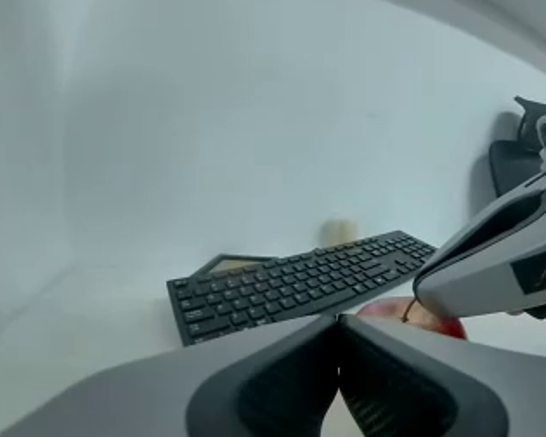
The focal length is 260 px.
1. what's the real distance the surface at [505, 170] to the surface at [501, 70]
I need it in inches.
14.0 in.
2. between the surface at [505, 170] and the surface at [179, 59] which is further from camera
The surface at [505, 170].
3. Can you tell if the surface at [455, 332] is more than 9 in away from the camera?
No.
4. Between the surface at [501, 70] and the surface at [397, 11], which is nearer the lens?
The surface at [397, 11].
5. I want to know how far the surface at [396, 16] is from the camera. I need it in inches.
18.2 in.
